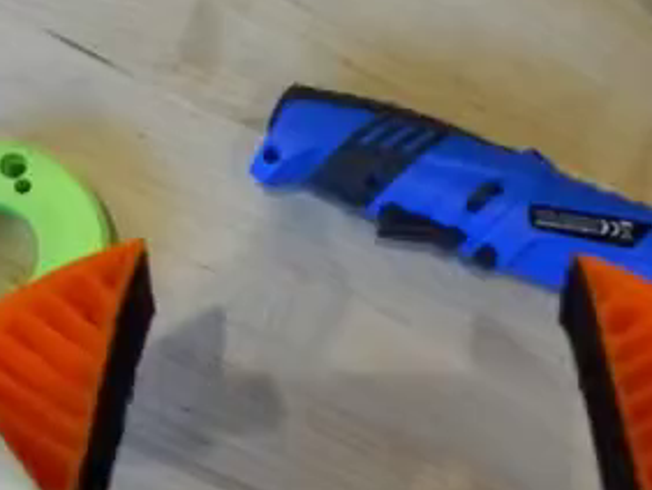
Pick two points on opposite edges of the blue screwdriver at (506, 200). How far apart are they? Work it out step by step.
True size: about 5.0 cm
Opposite edges: (484, 269), (523, 151)
Size in the image = sqrt((523 - 484)^2 + (269 - 151)^2) = 124 px
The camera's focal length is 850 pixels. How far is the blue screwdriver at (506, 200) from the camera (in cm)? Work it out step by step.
Depth = focal length * true size / size in the image = 850 * 5.0 / 124 = 34.3 cm
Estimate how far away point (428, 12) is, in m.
0.39
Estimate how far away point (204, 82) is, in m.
0.36
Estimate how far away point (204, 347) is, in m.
0.34
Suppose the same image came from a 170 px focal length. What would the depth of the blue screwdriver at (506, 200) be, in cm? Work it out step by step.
Depth = focal length * true size / size in the image = 170 * 5.0 / 124 = 6.9 cm
